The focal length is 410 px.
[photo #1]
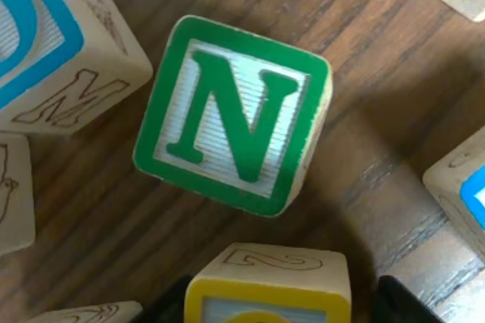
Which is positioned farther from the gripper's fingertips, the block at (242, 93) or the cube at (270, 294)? the block
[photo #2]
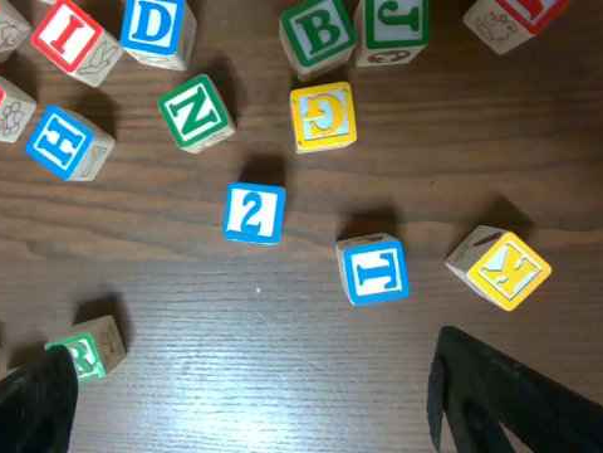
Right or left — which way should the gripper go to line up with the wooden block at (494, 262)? right
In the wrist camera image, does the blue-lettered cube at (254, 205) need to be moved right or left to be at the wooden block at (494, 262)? right
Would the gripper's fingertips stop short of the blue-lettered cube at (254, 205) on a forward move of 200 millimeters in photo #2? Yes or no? no
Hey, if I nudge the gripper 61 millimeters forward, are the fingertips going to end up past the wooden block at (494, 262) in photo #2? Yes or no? no
